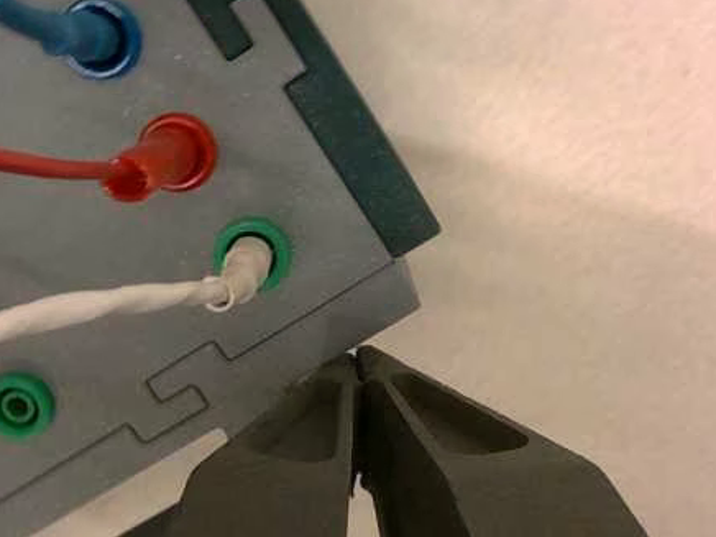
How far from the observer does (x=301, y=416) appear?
10.1cm

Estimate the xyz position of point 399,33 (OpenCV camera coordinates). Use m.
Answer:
(0.011, -0.066, 0.195)

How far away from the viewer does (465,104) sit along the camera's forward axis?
0.201 metres

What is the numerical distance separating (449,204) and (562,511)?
5.54 inches

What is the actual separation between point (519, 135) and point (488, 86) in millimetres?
17

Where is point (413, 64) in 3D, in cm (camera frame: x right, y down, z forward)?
(1.5, -5.8, 19.7)

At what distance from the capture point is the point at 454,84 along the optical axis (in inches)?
7.85

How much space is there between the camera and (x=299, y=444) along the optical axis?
0.091 metres

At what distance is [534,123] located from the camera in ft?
0.666

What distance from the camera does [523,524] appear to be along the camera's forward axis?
0.075 m

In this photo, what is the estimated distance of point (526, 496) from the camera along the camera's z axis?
3.11 inches

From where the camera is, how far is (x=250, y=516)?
0.073 m

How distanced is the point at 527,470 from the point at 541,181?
13.7cm

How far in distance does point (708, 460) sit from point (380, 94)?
6.20 inches

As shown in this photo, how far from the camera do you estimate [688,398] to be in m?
0.227

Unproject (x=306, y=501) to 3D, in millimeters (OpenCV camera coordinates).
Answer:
(-6, 25, 76)
